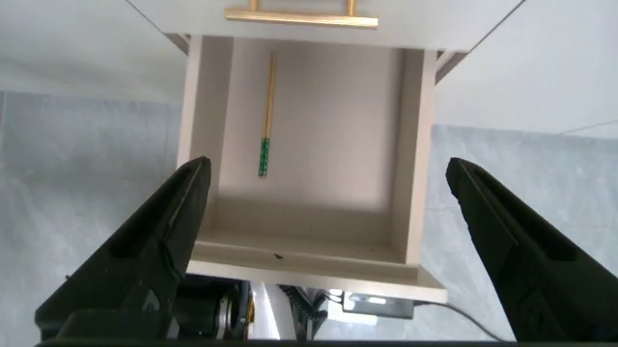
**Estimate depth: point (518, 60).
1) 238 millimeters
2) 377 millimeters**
2

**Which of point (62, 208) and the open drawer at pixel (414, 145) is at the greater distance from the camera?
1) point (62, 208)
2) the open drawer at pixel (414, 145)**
1

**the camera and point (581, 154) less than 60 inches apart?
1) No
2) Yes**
2

